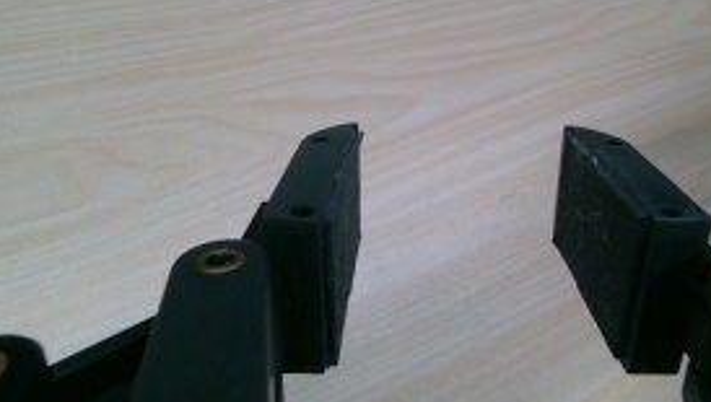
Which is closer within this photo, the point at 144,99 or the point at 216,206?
the point at 216,206

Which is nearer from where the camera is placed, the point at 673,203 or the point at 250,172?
the point at 673,203

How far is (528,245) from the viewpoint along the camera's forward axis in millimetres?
194

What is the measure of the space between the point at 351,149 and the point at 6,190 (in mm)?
133

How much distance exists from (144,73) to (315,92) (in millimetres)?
65

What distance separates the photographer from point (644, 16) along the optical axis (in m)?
0.302

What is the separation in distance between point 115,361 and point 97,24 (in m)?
0.203

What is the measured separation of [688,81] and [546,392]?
19.7 centimetres

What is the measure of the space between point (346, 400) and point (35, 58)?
172mm

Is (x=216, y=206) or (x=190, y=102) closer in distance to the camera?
(x=216, y=206)

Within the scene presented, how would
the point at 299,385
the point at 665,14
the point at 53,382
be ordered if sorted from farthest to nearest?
1. the point at 665,14
2. the point at 299,385
3. the point at 53,382

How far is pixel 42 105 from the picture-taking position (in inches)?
8.17

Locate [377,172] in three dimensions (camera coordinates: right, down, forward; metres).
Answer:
(0.009, -0.011, 0.206)

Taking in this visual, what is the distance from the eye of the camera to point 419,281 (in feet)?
0.592

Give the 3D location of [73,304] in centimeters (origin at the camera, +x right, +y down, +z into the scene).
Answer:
(-7.6, 2.8, 16.4)

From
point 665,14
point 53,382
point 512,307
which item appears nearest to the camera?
point 53,382

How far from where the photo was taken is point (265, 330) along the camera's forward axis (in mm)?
65

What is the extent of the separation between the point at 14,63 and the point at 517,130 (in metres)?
0.194

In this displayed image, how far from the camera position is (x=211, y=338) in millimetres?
64

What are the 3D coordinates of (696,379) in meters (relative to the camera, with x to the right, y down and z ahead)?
(0.045, 0.024, 0.070)

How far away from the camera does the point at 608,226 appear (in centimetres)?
8.4

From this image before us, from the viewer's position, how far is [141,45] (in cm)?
23.3

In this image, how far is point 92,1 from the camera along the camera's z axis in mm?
247
